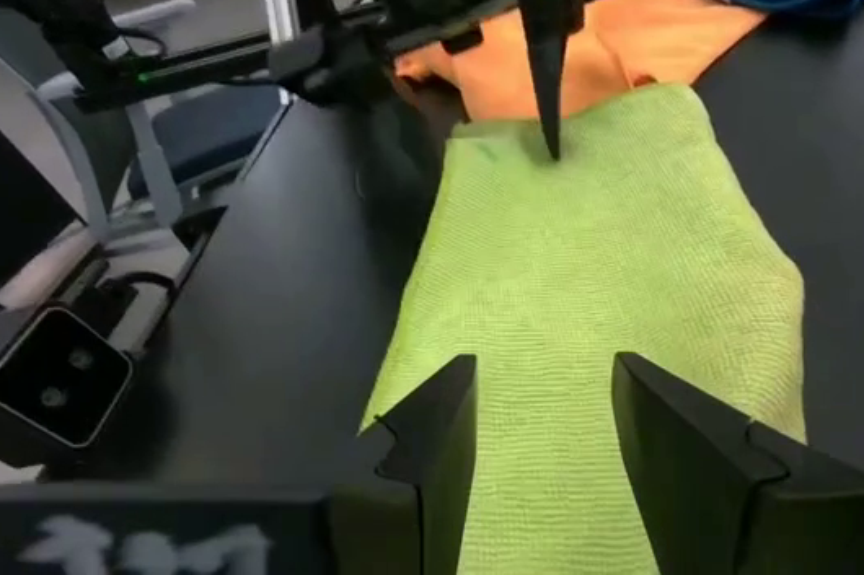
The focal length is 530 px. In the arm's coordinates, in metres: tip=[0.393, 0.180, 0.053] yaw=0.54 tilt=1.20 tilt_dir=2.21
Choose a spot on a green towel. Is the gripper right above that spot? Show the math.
Green towel: pixel (600, 254)
Going straight down, the gripper lands at: (579, 495)
Error right in the picture ≈ 0.020 m
Error up in the picture ≈ 0.095 m
Picture right, in the arm's axes = (cos(yaw), sin(yaw)) = (cos(0.54), sin(0.54)) = (0.858, 0.514)
Picture up, in the arm's axes = (-sin(yaw), cos(yaw)) = (-0.514, 0.858)
Move = error right × picture right + error up × picture up = 0.020 × (0.858, 0.514) + 0.095 × (-0.514, 0.858) = (-0.032, 0.092) m
New position = tip + move = (0.393, 0.180) + (-0.032, 0.092) = (0.361, 0.272) m
Length of the move = √((-0.032)² + 0.092²) = 0.097 m
Lined up (within 0.02 m)? 0.097 ≥ 0.02, so no
